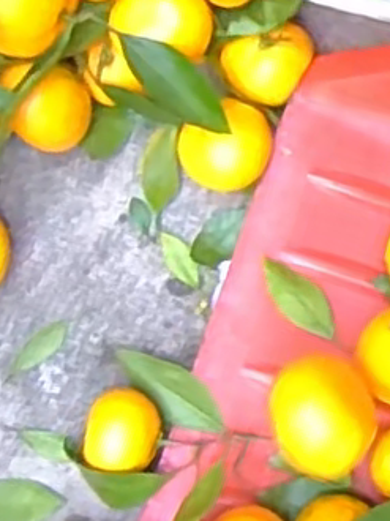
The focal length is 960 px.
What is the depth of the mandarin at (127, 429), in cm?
52.9
